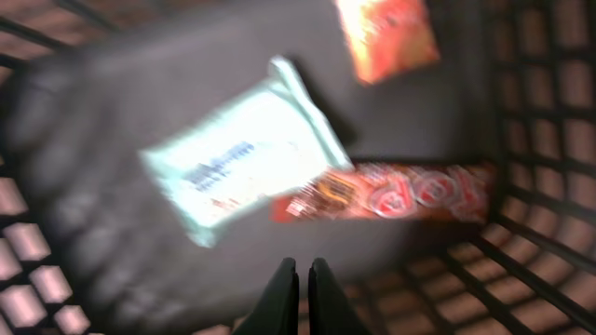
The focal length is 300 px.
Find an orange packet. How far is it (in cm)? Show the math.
Position in the image: (387, 32)
Endpoints: (347, 43), (429, 20)
Size in the image = √((429 − 347)² + (43 − 20)²) = 85 px
Real size ≈ 5.5 cm
Depth = focal length × real size / size in the image = 300 × 5.5 / 85 = 19.4 cm
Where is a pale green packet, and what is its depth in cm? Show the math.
Position in the image: (262, 147)
Endpoints: (170, 201), (318, 109)
Size in the image = √((318 − 170)² + (201 − 109)²) = 174 px
Real size ≈ 13.2 cm
Depth = focal length × real size / size in the image = 300 × 13.2 / 174 = 22.8 cm
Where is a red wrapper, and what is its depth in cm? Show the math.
Position in the image: (384, 191)
Endpoints: (298, 192), (488, 193)
Size in the image = √((488 − 298)² + (193 − 192)²) = 190 px
Real size ≈ 15.4 cm
Depth = focal length × real size / size in the image = 300 × 15.4 / 190 = 24.3 cm
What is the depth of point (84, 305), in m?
0.232
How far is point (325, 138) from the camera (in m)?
0.218
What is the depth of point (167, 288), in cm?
25.3
